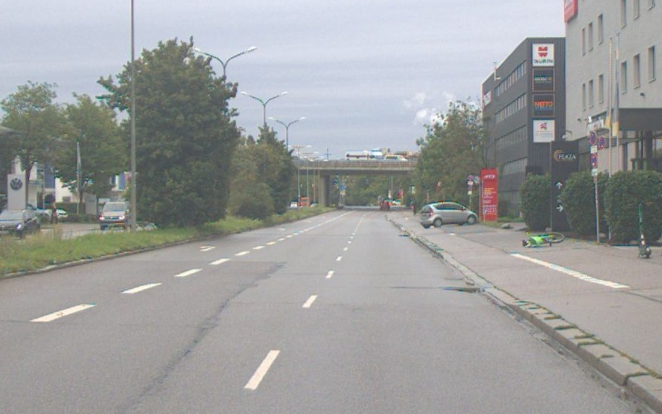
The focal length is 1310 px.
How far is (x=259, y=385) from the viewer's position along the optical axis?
36.9ft

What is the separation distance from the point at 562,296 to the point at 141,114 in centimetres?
3827

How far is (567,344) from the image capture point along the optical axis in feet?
48.6

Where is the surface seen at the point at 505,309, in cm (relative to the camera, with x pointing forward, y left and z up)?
(1974, -265, -148)

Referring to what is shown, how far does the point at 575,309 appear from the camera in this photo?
1752 cm

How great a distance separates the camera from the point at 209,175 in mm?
57065

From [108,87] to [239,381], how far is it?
4736cm

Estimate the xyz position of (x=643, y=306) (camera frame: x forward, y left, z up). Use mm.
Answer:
(17724, -4273, -1292)

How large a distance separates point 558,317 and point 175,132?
4177cm

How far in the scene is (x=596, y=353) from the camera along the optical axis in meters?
13.1

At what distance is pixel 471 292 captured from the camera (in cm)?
2395

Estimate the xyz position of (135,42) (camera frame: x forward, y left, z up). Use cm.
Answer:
(4893, 730, 587)

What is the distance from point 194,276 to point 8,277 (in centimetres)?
417

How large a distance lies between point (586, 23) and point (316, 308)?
5969 cm

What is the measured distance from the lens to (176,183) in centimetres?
5572

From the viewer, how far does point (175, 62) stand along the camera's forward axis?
57.5m

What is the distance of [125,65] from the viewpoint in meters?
58.3
